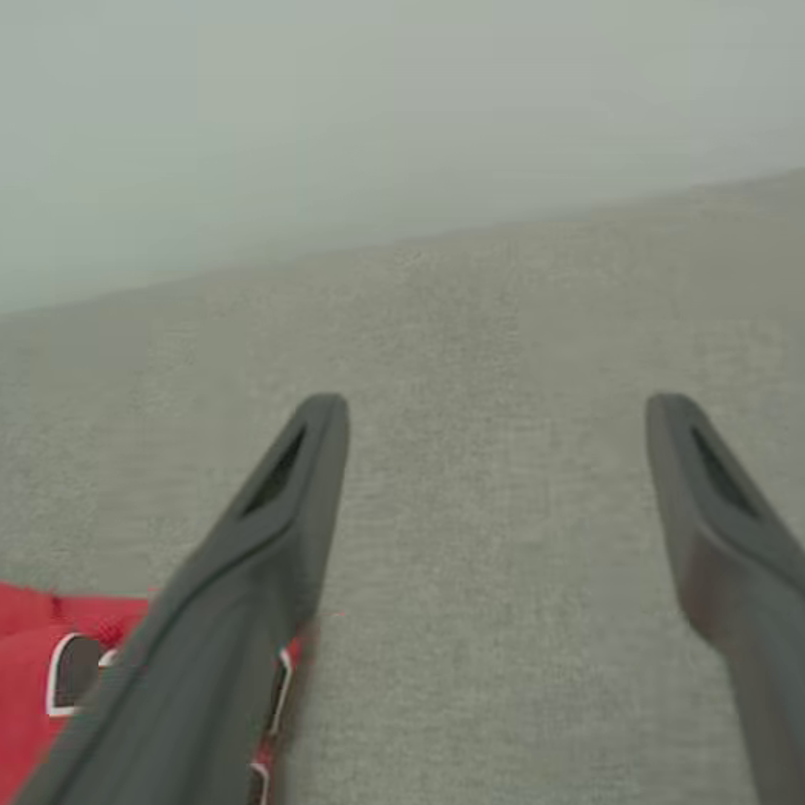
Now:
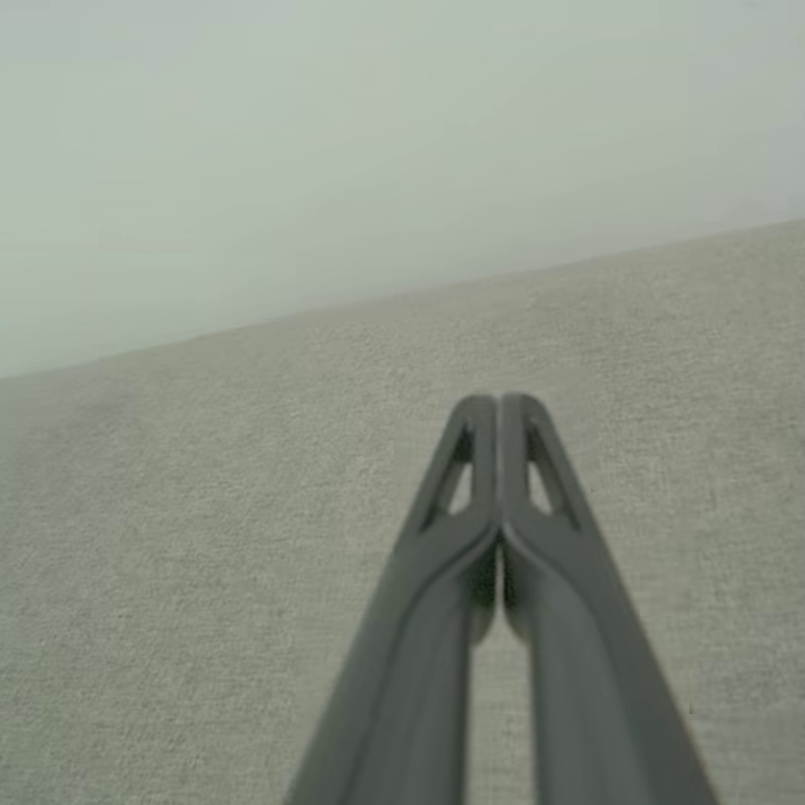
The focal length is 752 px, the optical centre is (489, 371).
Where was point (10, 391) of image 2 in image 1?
out of view
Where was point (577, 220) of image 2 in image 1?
[472, 180]
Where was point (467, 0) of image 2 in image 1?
out of view
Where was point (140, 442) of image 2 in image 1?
out of view
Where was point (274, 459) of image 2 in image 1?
[125, 453]
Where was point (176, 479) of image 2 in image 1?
[24, 473]
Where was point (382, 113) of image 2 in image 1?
[262, 63]
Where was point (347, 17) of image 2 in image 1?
out of view
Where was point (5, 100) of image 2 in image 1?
out of view
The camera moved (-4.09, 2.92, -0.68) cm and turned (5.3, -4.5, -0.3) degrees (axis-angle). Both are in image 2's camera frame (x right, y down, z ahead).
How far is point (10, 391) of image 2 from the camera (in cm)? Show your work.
Match in image 1: out of view, so can't triangulate
Estimated depth ~ 60.7 cm
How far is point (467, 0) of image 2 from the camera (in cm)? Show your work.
Match in image 1: out of view, so can't triangulate
Estimated depth ~ 57.3 cm
